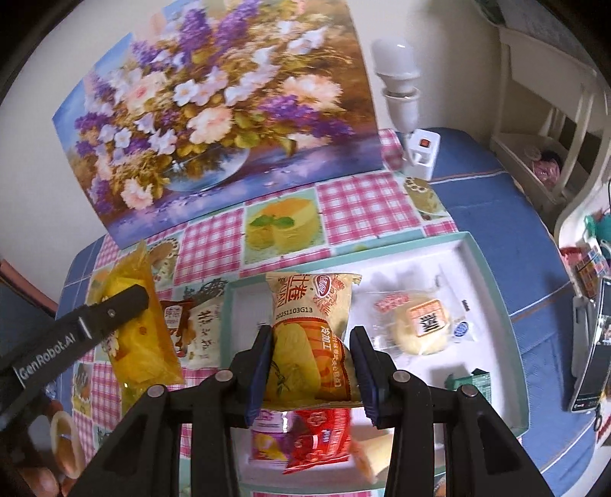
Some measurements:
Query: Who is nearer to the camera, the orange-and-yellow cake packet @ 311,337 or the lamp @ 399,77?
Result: The orange-and-yellow cake packet.
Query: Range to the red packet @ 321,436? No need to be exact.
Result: 14 centimeters.
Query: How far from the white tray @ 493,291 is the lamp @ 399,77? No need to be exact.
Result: 23 centimeters.
